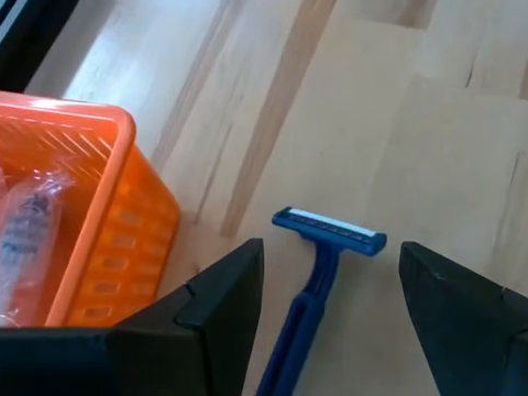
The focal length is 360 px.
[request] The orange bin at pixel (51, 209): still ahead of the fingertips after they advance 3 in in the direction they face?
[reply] No.
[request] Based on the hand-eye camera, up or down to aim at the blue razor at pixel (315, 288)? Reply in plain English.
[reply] Direction: down.
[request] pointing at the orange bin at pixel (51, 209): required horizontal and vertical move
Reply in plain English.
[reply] Jog 4.5 in left and 0.1 in up.
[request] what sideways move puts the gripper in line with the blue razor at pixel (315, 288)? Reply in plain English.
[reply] My estimate is 0.2 in left.
